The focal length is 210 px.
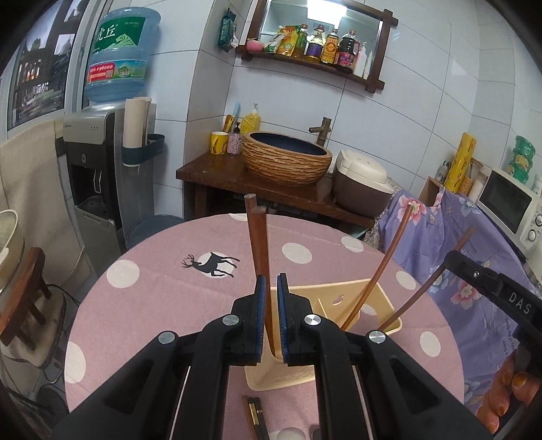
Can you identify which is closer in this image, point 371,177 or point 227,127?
point 371,177

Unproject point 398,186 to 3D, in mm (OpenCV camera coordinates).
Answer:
(641, -207, 893)

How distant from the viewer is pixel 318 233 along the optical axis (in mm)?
560

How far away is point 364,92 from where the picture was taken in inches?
33.02

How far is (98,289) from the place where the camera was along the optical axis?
0.850ft

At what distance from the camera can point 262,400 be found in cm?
20.1

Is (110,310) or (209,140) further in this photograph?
(209,140)

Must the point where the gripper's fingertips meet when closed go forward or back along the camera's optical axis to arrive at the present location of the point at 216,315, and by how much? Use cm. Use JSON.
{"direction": "forward", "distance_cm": 17.0}

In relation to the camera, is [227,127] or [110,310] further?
[227,127]

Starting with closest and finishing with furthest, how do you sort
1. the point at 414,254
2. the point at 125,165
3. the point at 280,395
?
the point at 280,395
the point at 125,165
the point at 414,254

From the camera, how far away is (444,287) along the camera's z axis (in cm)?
66.1

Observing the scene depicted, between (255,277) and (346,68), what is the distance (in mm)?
963

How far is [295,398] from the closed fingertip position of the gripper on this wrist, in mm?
215

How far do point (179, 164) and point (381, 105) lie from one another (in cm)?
105.3

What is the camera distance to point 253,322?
80mm

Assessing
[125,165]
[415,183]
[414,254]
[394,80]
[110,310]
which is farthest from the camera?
[415,183]

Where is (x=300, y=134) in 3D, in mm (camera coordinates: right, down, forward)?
(152, -496, 1023)

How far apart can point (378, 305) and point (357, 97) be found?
1.07 meters

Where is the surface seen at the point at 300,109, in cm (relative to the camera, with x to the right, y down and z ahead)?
(14.9, -61.1, 95.1)

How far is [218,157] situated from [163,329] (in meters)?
0.83

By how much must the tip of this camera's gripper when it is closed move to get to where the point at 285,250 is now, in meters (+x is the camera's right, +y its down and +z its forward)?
(0.031, 0.019, 0.340)

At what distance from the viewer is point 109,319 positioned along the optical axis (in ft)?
0.75

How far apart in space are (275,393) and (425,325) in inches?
14.61

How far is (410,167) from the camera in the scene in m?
1.01

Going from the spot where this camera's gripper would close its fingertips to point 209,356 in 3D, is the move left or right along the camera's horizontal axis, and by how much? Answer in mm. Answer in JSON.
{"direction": "left", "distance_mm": 21}

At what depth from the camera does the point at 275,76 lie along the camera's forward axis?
0.87 m

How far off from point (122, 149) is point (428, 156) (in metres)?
1.51
